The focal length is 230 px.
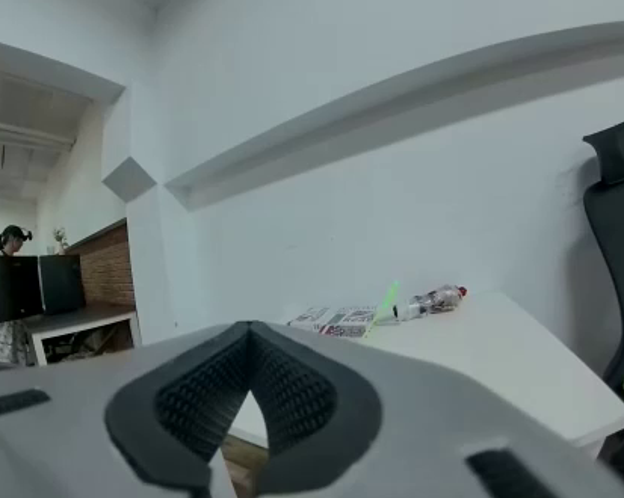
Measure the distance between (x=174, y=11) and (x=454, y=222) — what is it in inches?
84.63

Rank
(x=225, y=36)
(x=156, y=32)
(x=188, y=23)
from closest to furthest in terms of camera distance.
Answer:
(x=225, y=36) → (x=188, y=23) → (x=156, y=32)

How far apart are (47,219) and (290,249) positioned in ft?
17.098

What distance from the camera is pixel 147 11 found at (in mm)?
918

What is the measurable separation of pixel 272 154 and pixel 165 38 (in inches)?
51.24

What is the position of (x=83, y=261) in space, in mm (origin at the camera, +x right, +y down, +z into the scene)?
(-2715, 278, 1912)

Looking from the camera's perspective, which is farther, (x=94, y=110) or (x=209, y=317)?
(x=94, y=110)

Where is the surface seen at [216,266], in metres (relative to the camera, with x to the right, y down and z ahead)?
(-0.483, 0.100, 1.110)

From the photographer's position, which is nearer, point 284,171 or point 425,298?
point 425,298

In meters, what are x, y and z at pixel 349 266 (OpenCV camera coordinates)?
(0.141, 0.065, 0.884)

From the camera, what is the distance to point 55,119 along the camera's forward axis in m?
1.533

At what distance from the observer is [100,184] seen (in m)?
1.420

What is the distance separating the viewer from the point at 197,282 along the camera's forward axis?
1.141 metres

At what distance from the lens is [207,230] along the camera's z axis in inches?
43.91

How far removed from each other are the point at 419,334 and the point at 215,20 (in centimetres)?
167.3

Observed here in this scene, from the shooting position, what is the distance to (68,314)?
114.4 centimetres

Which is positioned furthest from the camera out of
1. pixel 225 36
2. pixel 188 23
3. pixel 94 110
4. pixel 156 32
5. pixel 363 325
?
pixel 94 110

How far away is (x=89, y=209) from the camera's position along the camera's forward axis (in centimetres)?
153.5

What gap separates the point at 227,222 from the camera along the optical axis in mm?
1064

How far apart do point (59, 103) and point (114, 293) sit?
8.743 feet

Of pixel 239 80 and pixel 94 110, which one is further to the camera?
pixel 94 110

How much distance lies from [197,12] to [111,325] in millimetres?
2399

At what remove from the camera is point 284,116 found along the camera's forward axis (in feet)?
2.431
